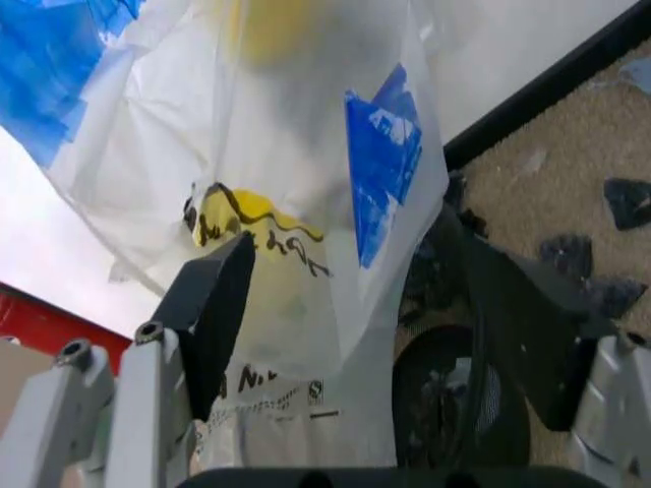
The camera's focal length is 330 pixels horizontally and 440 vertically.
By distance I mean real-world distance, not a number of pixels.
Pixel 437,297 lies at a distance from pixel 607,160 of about 9.8 inches.
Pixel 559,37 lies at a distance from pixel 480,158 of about 6.0 inches.
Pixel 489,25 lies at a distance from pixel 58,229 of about 29.5 inches.
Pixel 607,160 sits 16.4 inches from the camera.
